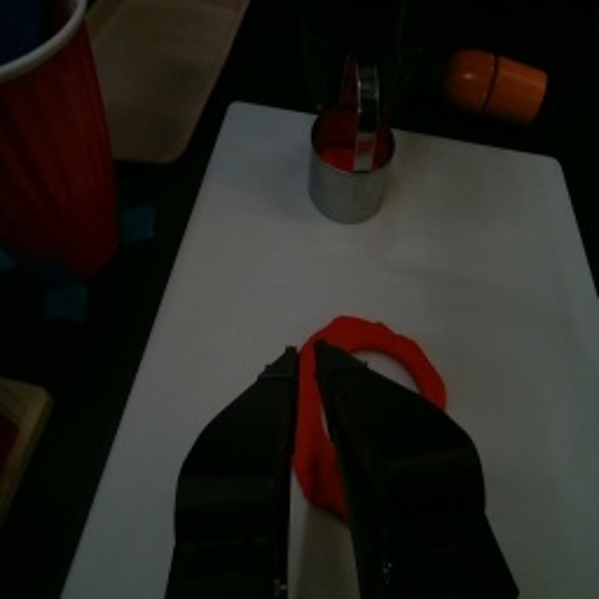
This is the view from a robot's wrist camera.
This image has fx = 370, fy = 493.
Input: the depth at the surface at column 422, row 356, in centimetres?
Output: 20.3
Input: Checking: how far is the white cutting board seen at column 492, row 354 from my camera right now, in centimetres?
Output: 21.1
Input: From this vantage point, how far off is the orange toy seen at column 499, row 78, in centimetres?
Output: 28.1
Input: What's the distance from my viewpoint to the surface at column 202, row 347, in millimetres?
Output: 206
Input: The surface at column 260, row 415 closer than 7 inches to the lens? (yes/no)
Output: Yes
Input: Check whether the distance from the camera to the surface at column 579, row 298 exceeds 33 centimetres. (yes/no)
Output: No
